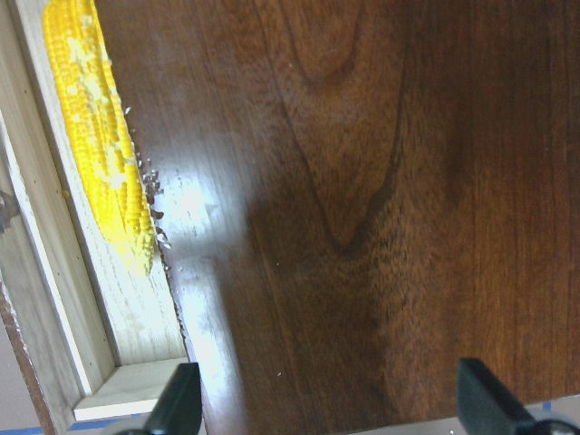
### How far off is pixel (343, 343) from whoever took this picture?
Pixel (343, 343) sits about 0.242 m away.

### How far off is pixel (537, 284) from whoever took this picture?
Pixel (537, 284) sits about 0.235 m away.

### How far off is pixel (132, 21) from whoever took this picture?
Pixel (132, 21) sits about 0.200 m away.

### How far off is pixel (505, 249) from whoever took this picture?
Pixel (505, 249) sits about 0.231 m away.

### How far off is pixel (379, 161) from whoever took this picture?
Pixel (379, 161) sits about 0.219 m away.

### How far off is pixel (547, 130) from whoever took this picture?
Pixel (547, 130) sits about 0.216 m away.

